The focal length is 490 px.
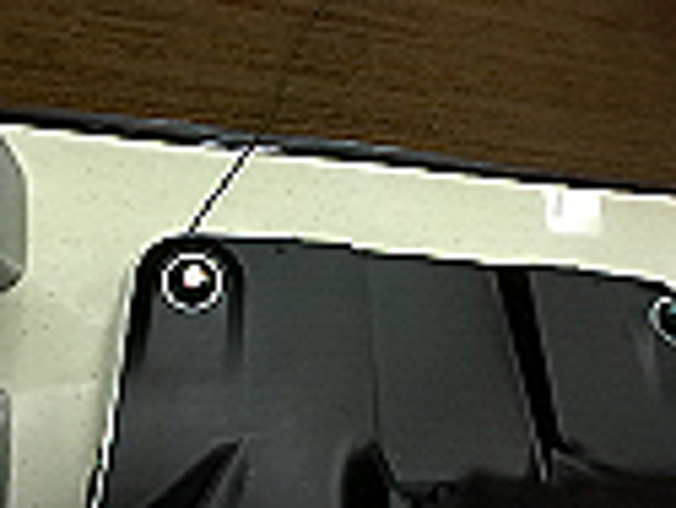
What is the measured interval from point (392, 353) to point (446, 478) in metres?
0.125

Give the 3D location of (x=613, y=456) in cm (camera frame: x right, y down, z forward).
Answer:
(28.0, 20.7, 51.1)

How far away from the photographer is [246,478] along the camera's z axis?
0.397 meters

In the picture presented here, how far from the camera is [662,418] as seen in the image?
54.5cm

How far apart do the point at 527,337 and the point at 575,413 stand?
87 mm

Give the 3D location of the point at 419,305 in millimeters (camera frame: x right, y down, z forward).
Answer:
(87, 56, 536)

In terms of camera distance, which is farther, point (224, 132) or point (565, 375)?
point (224, 132)

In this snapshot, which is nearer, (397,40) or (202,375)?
(202,375)

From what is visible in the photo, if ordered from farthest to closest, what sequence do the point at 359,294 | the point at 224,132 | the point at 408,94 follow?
the point at 408,94 > the point at 224,132 > the point at 359,294

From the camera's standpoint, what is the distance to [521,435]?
50.9cm

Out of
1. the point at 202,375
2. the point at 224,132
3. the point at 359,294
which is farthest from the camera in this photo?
the point at 224,132

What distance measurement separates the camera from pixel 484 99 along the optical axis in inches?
40.28

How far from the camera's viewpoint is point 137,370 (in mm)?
405

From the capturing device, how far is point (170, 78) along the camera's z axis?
2.709 feet

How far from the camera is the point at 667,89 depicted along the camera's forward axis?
1181 millimetres

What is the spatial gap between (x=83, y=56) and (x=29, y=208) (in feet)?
1.135

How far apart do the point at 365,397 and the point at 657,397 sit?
0.342 meters

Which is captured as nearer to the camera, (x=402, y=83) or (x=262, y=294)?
(x=262, y=294)

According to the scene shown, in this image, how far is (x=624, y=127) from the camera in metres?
1.112

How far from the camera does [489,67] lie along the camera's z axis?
1.051 meters

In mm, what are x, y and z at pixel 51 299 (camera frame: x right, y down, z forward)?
(-286, 46, 479)

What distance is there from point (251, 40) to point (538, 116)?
61.0 centimetres

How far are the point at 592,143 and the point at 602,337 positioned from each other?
2.178ft
